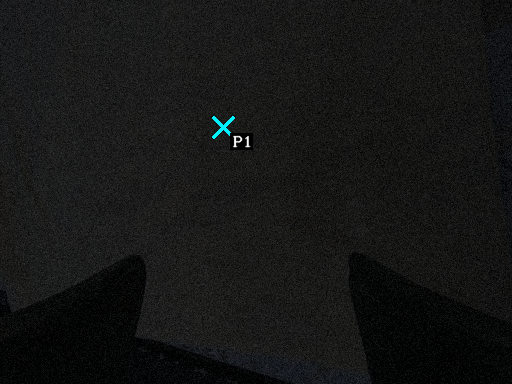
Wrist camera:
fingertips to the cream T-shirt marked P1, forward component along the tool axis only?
0.147 meters
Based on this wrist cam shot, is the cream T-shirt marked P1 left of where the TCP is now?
Yes
